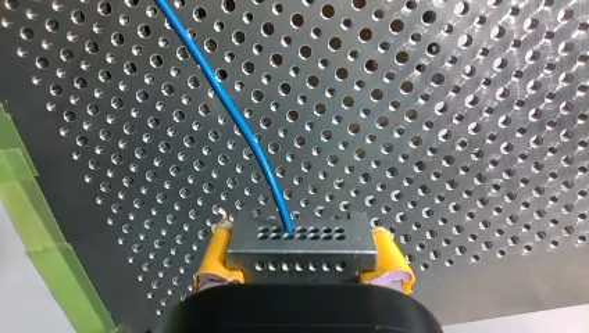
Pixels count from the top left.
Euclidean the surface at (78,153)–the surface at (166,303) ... 0.16 m
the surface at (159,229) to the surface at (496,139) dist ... 0.27 m
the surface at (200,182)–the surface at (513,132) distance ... 0.23 m
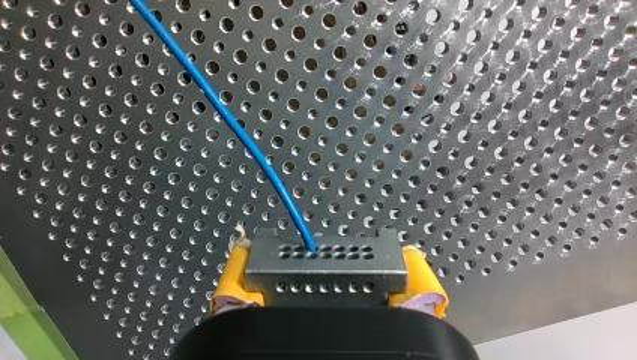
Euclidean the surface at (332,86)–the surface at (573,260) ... 0.22 m
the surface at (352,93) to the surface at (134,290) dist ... 0.23 m
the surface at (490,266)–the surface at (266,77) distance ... 0.22 m
